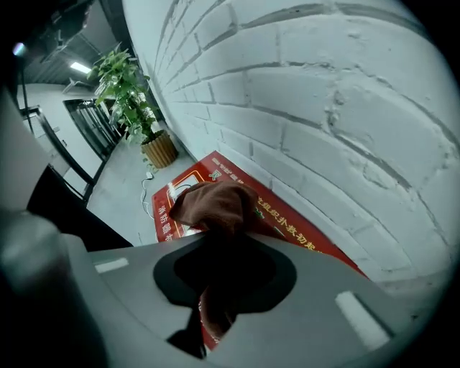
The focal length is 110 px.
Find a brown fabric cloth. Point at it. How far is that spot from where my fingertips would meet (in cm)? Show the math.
Where the fingertips would meet: pixel (223, 233), depth ≈ 10.7 cm
Brown fabric cloth: pixel (223, 207), depth ≈ 10.2 cm
Ahead = object depth - fingertip depth = 10.2 - 10.7 = -0.5 cm
Right of the fingertips ≈ 0.0 cm
Down from the fingertips ≈ -2.9 cm
Distance = √(ahead² + right² + down²) = √((-0.5)² + 0.0² + (-2.9)²) = 2.9 cm
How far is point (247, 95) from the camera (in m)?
0.13
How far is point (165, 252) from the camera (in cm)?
6.1
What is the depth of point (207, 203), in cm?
10.1
